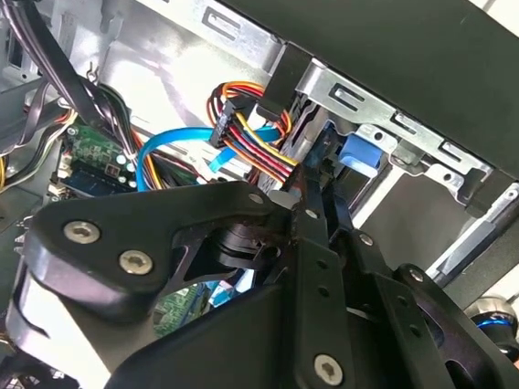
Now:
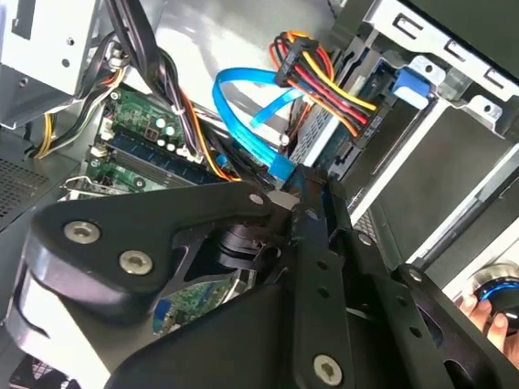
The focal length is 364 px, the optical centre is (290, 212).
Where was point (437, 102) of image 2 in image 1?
[392, 168]
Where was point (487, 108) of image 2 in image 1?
[447, 176]
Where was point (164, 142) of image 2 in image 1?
[125, 179]
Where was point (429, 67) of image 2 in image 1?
[379, 134]
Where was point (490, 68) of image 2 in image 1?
[444, 141]
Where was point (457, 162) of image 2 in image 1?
[427, 215]
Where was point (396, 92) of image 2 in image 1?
[342, 160]
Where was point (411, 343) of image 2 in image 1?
on the gripper
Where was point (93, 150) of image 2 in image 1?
[51, 187]
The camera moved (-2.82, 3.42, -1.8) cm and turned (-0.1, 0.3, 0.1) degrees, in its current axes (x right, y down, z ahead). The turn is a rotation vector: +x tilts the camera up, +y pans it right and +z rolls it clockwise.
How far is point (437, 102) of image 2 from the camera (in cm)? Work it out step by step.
Match in image 1: (392, 168)
Lens distortion: small
Corrected for the turn = (392, 168) rotated by (0.1, -0.3, -0.1) degrees = (390, 167)
Disparity in y = 167 - 102 = 65 px
Pixels from centre = 167 - 212 = -45 px
Depth = (focal length * move down - pixels from centre * move ahead) / disparity = (364 * 3.42 - (-45) * (-1.8)) / 65 = (1244.88 - 81) / 65 = 1163.88 / 65 = 17.9 cm
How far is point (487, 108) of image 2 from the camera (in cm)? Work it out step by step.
Match in image 1: (447, 176)
Lens distortion: small
Corrected for the turn = (447, 176) rotated by (0.1, -0.3, -0.1) degrees = (445, 175)
Disparity in y = 175 - 108 = 67 px
Pixels from centre = 175 - 212 = -37 px
Depth = (focal length * move down - pixels from centre * move ahead) / disparity = (364 * 3.42 - (-37) * (-1.8)) / 67 = (1244.88 - 66.6) / 67 = 1178.28 / 67 = 17.6 cm
